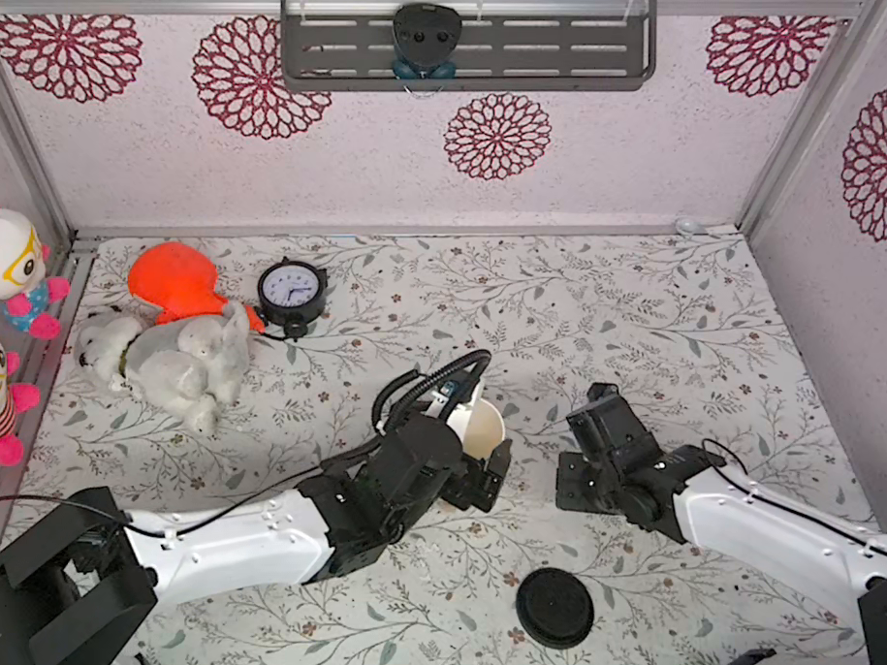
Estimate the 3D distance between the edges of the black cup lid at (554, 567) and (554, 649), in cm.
8.9
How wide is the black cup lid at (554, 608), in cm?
9.3
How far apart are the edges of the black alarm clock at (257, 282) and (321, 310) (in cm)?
11.4
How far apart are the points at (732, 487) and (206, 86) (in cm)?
86.0
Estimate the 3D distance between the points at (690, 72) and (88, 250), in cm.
100.8
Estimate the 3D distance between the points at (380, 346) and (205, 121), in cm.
44.1
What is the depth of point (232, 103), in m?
1.096
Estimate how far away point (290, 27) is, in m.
0.931
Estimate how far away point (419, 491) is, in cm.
63.5
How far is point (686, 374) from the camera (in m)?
1.060
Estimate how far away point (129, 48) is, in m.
1.015
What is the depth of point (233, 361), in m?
0.986
